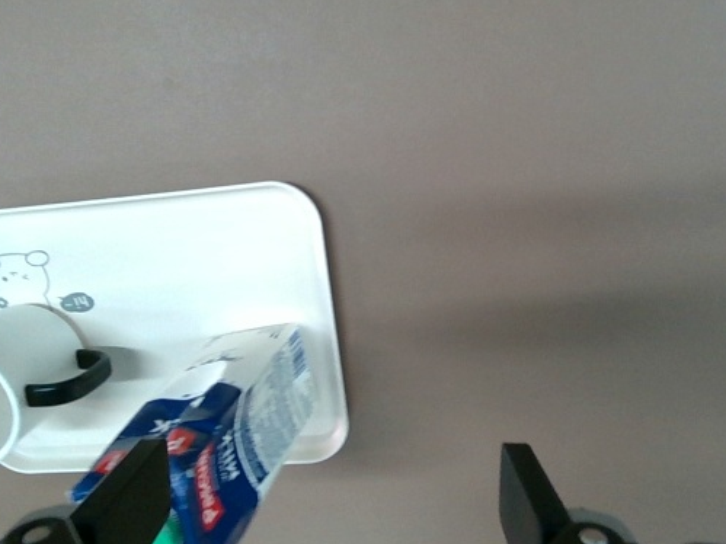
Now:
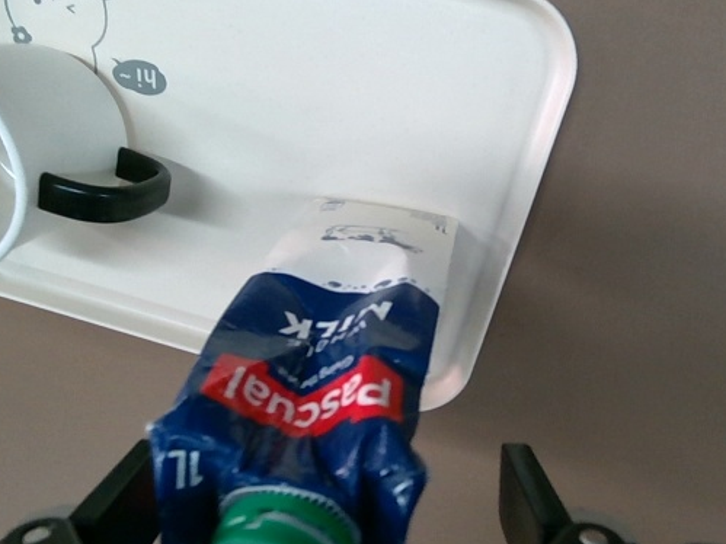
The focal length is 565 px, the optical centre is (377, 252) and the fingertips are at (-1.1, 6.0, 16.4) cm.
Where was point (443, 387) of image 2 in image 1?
[335, 438]
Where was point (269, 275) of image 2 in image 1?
[149, 402]
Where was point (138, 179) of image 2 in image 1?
[89, 366]
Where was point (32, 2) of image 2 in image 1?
[2, 281]
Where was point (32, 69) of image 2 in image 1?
[9, 323]
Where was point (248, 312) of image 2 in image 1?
[132, 427]
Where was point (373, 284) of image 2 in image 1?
[206, 388]
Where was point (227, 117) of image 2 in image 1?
[136, 308]
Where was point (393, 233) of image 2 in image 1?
[230, 352]
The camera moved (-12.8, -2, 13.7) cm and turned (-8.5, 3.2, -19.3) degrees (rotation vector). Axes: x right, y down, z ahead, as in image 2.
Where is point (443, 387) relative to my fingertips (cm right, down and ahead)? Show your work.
Match in image 1: (335, 438)
Lens distortion: small
With the camera's turn undone = (335, 438) rotated by (8.5, -3.2, 19.3) degrees = (262, 323)
Parallax in x = 262 - 443 = -181 px
Pixels from centre = 262 - 377 = -115 px
Depth = (focal length · move right - pixels from centre · move ahead) / parallax = (565 · (-12.8) - (-115) · 13.7) / (-181) = (-7232 - (-1575.5)) / (-181) = -5656.5 / (-181) = 31.3 cm
Right of the camera = (x - centre x) · depth / focal length = (443 - 377) · 31.3 / 565 = 3.7 cm
Down from the camera = (y - centre y) · depth / focal length = (387 - 252) · 31.3 / 565 = 7.5 cm
From the fingertips = (right, down, depth) - fingertips = (3.7, 7.5, 31.3) - (-1.1, 6.0, 16.4) = (4.8, 1.5, 14.9) cm
If I closed now, would that point be between the fingertips? no
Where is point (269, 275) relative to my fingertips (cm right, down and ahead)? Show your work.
Match in image 1: (149, 402)
Lens distortion: small
With the camera's turn undone = (149, 402) rotated by (8.5, -3.2, 19.3) degrees = (93, 231)
Parallax in x = 93 - 269 = -176 px
Pixels from centre = 93 - 377 = -284 px
Depth = (focal length · move right - pixels from centre · move ahead) / parallax = (565 · (-12.8) - (-284) · 13.7) / (-176) = (-7232 - (-3890.8)) / (-176) = -3341.2 / (-176) = 19.0 cm
Right of the camera = (x - centre x) · depth / focal length = (269 - 377) · 19.0 / 565 = -3.6 cm
Down from the camera = (y - centre y) · depth / focal length = (275 - 252) · 19.0 / 565 = 0.8 cm
From the fingertips = (right, down, depth) - fingertips = (-3.6, 0.8, 19.0) - (-1.1, 6.0, 16.4) = (-2.5, -5.2, 2.6) cm
If I closed now, would that point be between the fingertips? no
